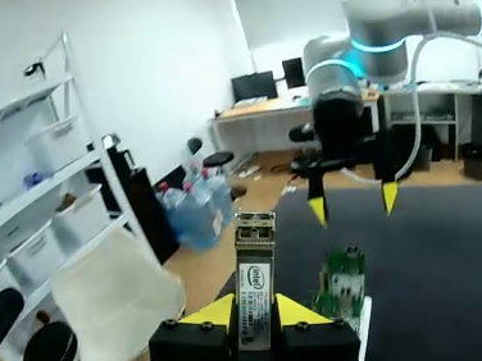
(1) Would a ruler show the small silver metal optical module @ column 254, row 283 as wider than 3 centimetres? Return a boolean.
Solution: False
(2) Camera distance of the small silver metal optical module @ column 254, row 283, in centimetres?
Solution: 11.2 centimetres.
